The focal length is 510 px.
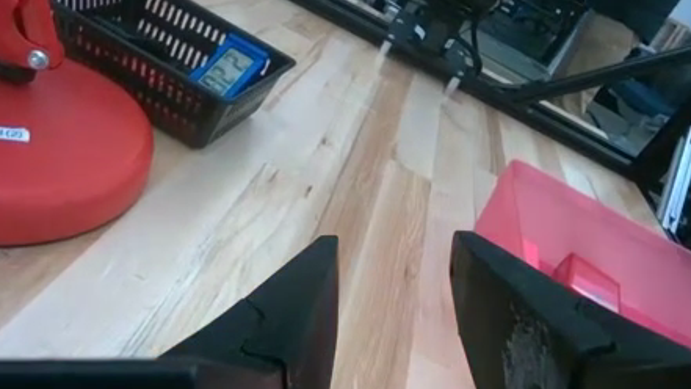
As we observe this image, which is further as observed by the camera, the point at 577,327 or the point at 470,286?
the point at 470,286

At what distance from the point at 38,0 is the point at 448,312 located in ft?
0.938

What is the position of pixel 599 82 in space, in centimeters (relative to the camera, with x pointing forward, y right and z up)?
(67.4, 34.5, 15.2)

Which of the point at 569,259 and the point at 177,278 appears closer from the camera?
the point at 177,278

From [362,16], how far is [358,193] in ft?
1.420

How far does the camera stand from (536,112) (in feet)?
2.392

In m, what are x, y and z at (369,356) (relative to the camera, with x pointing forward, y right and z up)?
(0.278, 0.013, -0.087)

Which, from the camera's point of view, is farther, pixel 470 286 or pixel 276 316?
pixel 470 286

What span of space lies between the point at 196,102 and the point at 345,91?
0.242 meters

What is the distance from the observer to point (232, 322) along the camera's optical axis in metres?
0.068

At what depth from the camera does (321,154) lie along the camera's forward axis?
0.418m

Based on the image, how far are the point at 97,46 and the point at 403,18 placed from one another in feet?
1.769

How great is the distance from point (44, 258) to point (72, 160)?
4.9 cm

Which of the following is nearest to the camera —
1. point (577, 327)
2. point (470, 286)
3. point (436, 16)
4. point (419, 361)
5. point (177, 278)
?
point (577, 327)

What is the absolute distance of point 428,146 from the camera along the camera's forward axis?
520 mm

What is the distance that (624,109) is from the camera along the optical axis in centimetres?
387.7

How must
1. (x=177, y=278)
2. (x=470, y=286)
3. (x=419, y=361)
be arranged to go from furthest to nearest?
1. (x=419, y=361)
2. (x=177, y=278)
3. (x=470, y=286)

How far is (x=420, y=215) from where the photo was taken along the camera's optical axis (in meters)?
0.412

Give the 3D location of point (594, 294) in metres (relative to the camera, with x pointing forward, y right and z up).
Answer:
(0.370, 0.182, -0.073)

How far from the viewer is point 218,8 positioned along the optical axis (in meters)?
0.564

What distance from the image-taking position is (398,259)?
355 millimetres

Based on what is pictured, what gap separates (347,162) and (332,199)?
0.061 meters

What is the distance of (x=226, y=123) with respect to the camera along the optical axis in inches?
13.92
